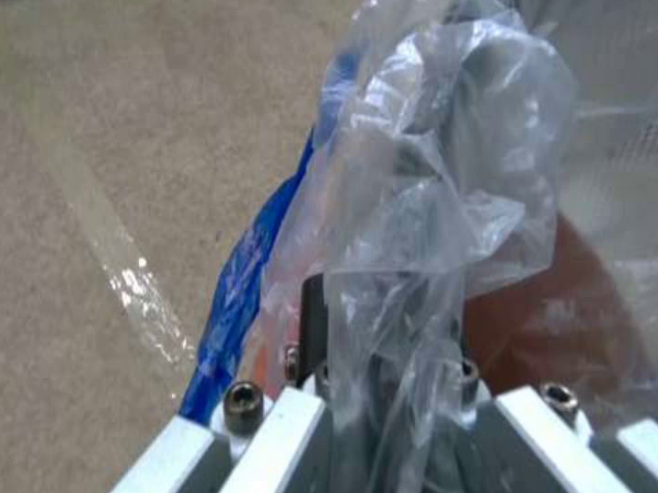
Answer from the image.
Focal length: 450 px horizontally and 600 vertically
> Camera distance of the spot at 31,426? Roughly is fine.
41 centimeters.
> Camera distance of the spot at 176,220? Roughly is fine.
56 centimeters.
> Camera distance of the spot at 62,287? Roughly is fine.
49 centimeters.
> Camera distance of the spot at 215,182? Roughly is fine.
61 centimeters.
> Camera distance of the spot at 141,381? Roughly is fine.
45 centimeters.
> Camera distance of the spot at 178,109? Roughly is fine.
67 centimeters.
